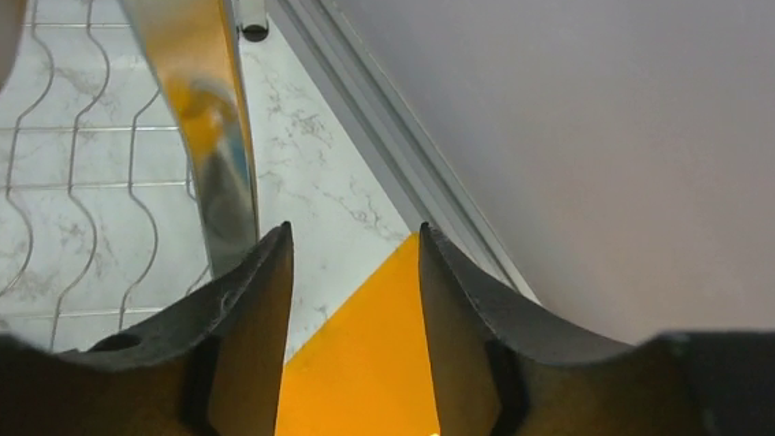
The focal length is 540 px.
fingertips—the orange board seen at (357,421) distance? Roughly is fine. Around 259 mm to the orange board.
